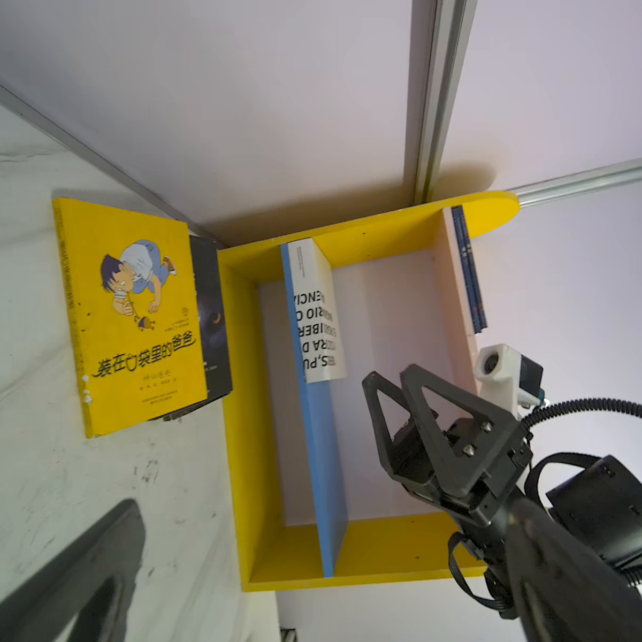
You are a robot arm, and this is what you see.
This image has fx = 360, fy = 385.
> The yellow cartoon book @ (125, 252) stays put; if you carried the blue board @ (314, 393) there, would you move it right or left across the image? Format: JSON
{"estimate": "left"}
> Does the yellow cartoon book @ (125, 252) measure more than 300 mm in width? Format: JSON
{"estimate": false}
> Tell me: is the blue board @ (314, 393) closer to or farther from the camera than the yellow cartoon book @ (125, 252)? Format: JSON
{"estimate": "farther"}
> Take the yellow cartoon book @ (125, 252) as the reference point: in the frame, is the blue board @ (314, 393) up or down from it? Format: JSON
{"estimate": "down"}
